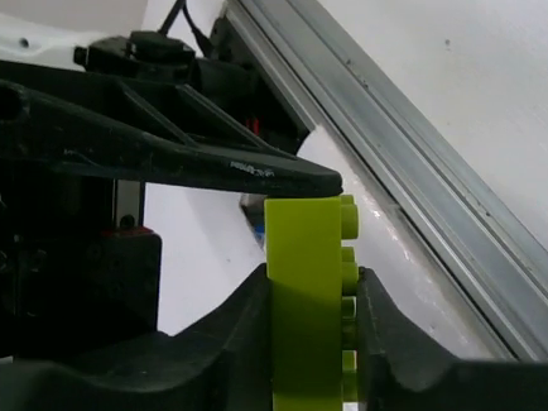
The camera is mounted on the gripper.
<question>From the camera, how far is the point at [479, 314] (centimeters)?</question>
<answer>29.8 centimeters</answer>
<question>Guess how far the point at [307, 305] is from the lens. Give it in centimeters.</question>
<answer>13.0 centimeters</answer>
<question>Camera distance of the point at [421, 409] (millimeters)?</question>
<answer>43 millimeters</answer>
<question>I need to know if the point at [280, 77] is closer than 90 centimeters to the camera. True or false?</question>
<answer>True</answer>
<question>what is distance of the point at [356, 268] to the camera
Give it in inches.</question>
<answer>5.2 inches</answer>
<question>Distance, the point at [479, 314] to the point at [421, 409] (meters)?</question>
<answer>0.285 meters</answer>
